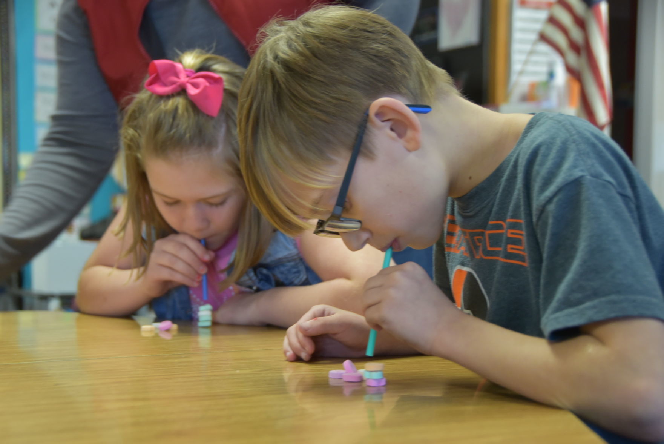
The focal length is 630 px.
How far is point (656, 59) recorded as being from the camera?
3.06 metres

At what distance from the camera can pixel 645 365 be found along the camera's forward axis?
0.58 m

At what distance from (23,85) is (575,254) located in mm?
3899

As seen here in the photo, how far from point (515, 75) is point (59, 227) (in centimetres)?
267

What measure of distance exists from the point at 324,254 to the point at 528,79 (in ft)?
8.44

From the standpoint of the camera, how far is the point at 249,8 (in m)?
1.42

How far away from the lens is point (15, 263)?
58.2 inches

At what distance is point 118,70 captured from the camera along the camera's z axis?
160 centimetres

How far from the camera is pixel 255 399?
65 centimetres

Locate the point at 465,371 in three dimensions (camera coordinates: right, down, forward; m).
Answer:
(0.17, 0.19, 0.78)

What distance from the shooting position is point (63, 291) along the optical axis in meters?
3.72

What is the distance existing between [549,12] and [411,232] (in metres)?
2.85

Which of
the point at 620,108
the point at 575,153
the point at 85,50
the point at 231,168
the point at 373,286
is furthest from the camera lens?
the point at 620,108

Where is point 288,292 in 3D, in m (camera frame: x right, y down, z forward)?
(-0.09, 0.14, 1.25)

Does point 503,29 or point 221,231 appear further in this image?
point 503,29

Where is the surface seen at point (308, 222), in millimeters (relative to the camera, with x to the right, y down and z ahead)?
(-37, 0, 978)

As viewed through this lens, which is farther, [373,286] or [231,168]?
[231,168]

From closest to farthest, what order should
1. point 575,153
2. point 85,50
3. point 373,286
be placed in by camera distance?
1. point 575,153
2. point 373,286
3. point 85,50

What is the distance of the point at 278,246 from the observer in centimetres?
138

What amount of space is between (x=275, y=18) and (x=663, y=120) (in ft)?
8.39

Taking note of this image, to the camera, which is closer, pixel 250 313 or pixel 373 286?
pixel 373 286

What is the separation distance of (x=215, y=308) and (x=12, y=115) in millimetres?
2024

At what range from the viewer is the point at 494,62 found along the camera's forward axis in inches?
137
